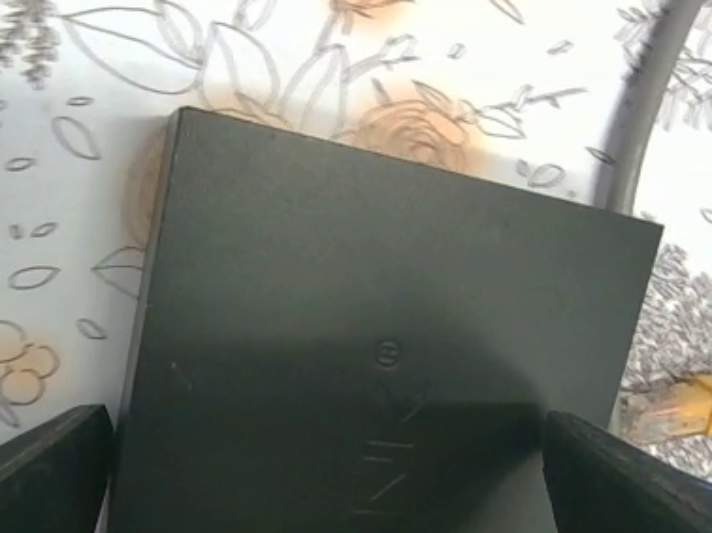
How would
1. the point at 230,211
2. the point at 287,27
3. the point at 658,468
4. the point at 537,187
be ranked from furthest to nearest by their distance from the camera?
1. the point at 537,187
2. the point at 287,27
3. the point at 230,211
4. the point at 658,468

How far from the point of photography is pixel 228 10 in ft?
0.482

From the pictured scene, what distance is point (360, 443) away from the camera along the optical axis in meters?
0.143

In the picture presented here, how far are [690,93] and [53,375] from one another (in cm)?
15.8

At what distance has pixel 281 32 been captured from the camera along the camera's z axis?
15.0 centimetres

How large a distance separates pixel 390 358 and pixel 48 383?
0.069m

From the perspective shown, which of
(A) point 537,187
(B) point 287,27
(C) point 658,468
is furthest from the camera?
(A) point 537,187

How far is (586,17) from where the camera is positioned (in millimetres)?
171

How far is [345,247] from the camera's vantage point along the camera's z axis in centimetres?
13.8

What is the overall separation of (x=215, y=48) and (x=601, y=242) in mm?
88

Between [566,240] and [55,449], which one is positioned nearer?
[55,449]

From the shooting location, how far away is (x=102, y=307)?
14.6 centimetres

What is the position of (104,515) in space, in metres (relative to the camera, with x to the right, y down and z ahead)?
(-0.049, 0.048, 0.138)

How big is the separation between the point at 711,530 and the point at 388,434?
0.070 metres

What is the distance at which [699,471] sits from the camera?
200 mm

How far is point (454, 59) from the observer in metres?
0.162

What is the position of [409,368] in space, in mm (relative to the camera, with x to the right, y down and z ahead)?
(11, 20, 145)

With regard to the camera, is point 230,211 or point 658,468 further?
point 230,211

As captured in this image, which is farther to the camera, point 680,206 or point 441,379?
point 680,206

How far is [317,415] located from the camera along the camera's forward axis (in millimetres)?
140

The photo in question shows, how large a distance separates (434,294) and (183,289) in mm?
48

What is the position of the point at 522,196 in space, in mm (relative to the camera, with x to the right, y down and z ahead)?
(33, -14, 150)
